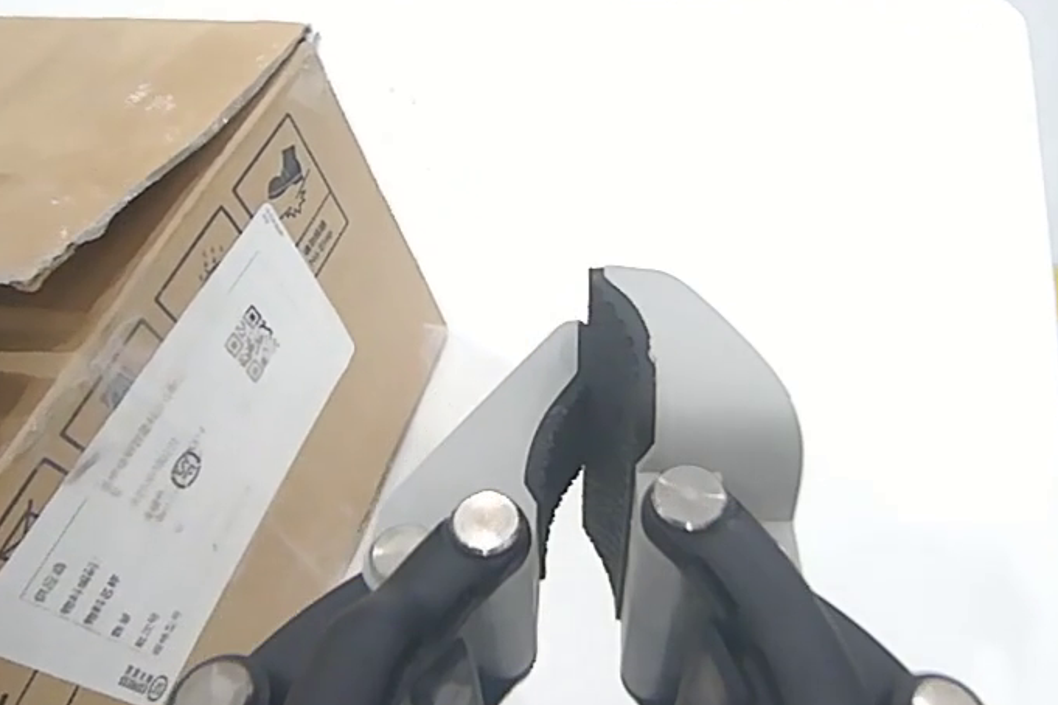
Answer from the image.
Placing a thin print of this photo face down on a lightbox and looking down through the paper, which side would the white label near (103, 597) appear on: right or left?
right
Could the gripper sweep through the whole left half of the photo and hit the white label near (103, 597)?
yes
